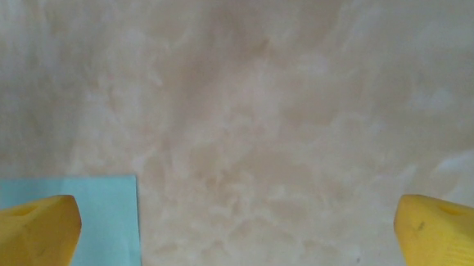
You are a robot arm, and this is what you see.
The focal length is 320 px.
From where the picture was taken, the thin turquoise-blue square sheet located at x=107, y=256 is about 247 mm away.
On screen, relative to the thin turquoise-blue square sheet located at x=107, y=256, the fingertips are higher.
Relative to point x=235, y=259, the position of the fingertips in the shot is higher.
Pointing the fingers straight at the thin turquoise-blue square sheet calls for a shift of 100 mm left and 152 mm down.
